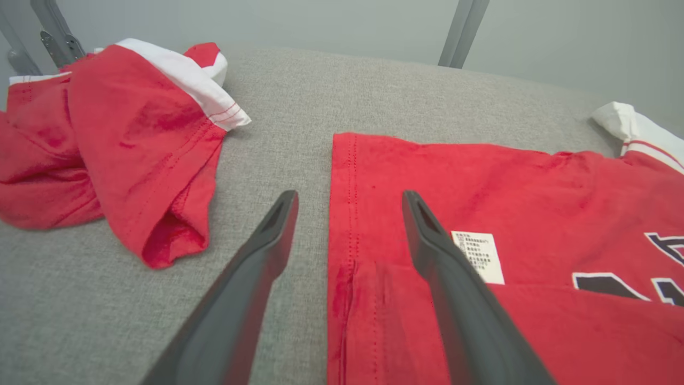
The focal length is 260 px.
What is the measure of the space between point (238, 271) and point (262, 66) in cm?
28.9

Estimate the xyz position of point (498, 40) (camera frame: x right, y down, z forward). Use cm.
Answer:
(38.8, -35.4, 62.6)

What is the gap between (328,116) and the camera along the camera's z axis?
0.23m

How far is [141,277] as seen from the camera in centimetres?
13.3

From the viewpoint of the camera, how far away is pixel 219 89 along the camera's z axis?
18.5cm

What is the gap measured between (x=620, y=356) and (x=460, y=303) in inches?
5.37

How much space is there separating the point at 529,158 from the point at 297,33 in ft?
2.00

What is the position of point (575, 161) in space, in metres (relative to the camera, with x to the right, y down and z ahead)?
(0.188, -0.018, 0.202)

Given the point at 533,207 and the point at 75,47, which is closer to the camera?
the point at 533,207

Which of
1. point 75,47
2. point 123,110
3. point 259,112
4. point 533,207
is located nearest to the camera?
point 123,110

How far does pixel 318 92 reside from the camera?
0.27 meters

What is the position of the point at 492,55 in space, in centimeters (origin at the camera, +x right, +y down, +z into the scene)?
(38.6, -32.9, 65.2)

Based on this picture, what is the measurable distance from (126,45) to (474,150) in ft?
0.85

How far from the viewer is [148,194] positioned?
14.0cm

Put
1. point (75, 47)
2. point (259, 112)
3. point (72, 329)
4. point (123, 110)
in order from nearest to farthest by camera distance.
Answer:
point (72, 329)
point (123, 110)
point (259, 112)
point (75, 47)

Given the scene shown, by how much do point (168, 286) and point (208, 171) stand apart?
73 mm

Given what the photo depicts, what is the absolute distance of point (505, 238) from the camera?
0.16 metres

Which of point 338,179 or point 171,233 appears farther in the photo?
point 338,179

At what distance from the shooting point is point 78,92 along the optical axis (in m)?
0.15

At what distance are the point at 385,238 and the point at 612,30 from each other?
858 millimetres

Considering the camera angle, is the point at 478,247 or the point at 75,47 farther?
the point at 75,47

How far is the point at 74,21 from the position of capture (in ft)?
2.04

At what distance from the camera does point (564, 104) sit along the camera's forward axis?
1.027 ft
